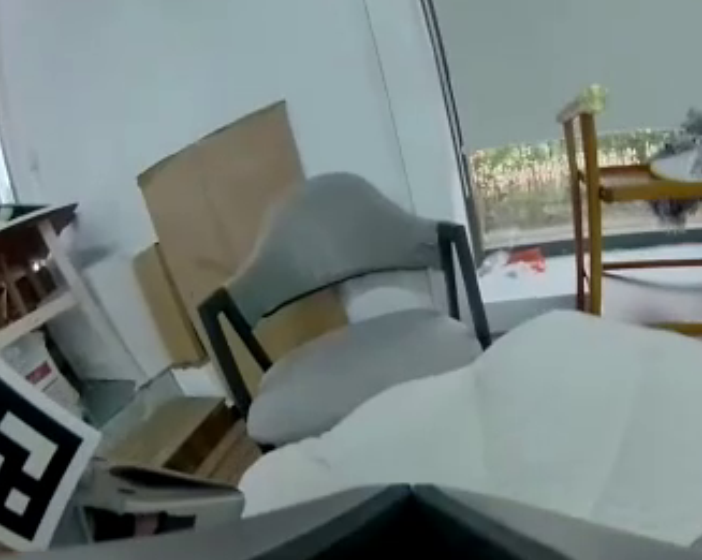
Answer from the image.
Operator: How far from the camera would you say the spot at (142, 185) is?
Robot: roughly 41.8 in
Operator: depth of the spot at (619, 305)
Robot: roughly 19.5 in
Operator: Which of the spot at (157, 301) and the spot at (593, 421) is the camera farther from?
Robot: the spot at (157, 301)
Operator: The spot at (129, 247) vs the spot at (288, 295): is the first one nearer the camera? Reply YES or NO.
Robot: NO
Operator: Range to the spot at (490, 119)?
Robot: roughly 32.6 in
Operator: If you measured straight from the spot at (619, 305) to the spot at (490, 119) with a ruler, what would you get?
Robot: roughly 24.3 in
